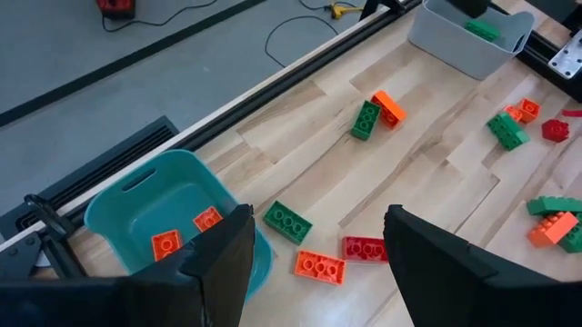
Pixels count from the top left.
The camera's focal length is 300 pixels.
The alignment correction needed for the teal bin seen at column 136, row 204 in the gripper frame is 22.4 cm to the left and 13.0 cm down.
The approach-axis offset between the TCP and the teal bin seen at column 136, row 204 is 25.9 cm.
